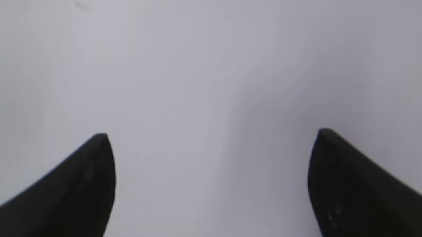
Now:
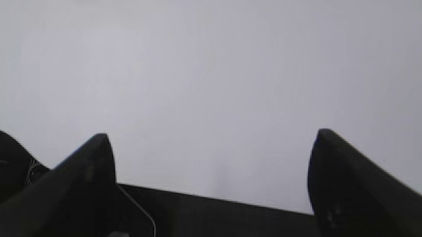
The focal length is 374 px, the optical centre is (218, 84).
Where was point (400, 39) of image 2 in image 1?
hidden
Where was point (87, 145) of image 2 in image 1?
on the gripper
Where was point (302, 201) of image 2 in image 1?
out of view
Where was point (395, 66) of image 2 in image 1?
hidden
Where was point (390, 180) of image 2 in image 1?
on the gripper
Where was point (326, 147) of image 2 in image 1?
on the gripper
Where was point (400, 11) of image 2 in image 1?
hidden
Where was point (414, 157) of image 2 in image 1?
out of view
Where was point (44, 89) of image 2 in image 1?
out of view
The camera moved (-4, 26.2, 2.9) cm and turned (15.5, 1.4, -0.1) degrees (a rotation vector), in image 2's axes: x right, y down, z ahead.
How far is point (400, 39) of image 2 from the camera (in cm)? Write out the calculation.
In image 1: hidden, so can't triangulate
Estimated depth ≈ 30.1 cm
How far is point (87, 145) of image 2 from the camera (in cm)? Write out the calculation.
In image 1: it moves with the camera, so can't triangulate
Estimated depth ≈ 10.7 cm
